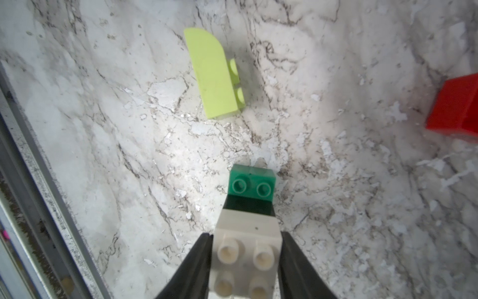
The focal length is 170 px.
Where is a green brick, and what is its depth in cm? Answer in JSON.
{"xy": [251, 181], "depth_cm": 11.2}
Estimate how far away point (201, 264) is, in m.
0.075
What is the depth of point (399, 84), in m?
0.118
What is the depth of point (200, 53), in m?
0.093
